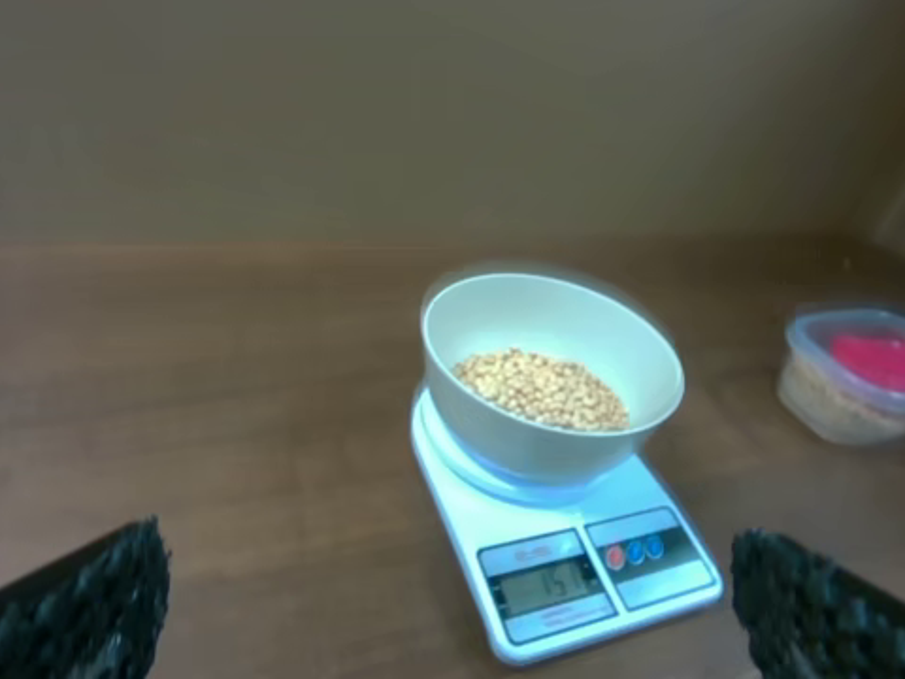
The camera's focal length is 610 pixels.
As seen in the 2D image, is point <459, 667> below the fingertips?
Yes.
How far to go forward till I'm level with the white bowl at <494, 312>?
About 35.1 cm.
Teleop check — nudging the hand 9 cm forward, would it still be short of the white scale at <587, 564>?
Yes.
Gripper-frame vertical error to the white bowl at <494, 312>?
11.1 cm down.
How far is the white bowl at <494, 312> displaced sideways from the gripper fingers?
2.2 cm to the right.
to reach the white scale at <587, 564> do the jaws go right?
Yes.
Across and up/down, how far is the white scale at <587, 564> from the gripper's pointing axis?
7.2 cm to the right, 20.3 cm down.
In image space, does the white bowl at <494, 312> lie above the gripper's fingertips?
Yes.
